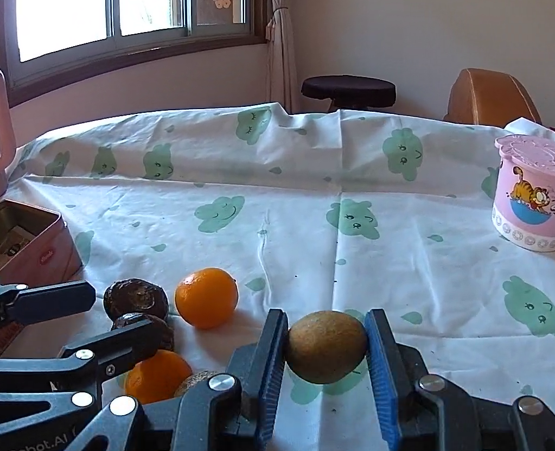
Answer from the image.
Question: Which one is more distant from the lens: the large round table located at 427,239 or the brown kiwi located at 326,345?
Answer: the large round table

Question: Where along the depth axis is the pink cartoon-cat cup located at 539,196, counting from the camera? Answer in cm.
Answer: 21.1 cm

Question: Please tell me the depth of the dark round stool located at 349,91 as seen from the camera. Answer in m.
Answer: 1.830 m

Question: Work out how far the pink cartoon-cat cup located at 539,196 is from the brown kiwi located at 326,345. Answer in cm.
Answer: 23.6 cm

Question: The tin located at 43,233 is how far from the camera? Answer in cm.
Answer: 21.4 cm

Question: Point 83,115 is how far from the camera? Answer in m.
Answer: 1.176 m

